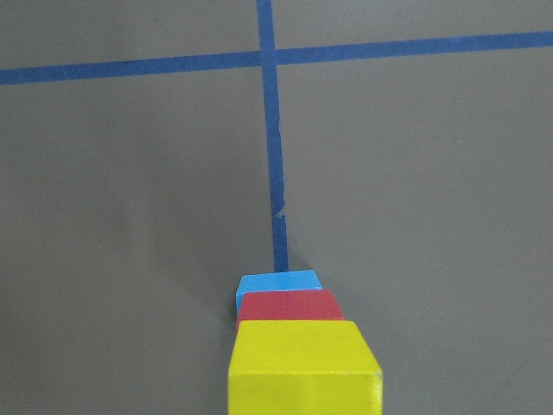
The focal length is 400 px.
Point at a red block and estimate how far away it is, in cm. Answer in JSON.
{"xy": [304, 304], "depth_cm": 20.7}
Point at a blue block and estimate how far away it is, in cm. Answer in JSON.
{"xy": [292, 280], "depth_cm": 25.2}
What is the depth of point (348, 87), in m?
0.270
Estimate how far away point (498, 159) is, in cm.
27.4
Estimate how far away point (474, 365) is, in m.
0.284
